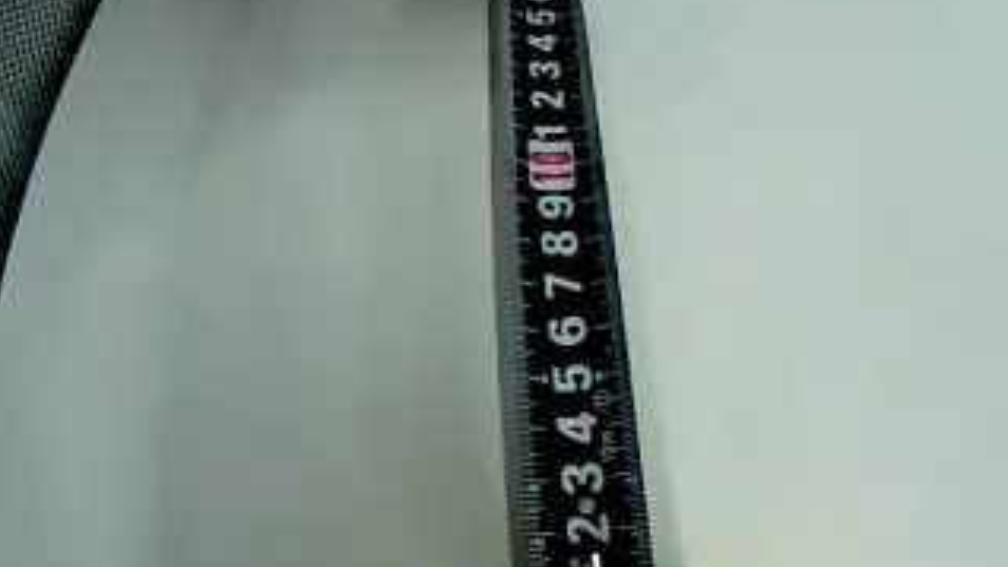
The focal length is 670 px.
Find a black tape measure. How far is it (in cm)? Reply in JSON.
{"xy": [572, 422], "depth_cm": 12.7}
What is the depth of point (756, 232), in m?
0.158
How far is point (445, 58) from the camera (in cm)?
18.3
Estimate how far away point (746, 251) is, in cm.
15.6
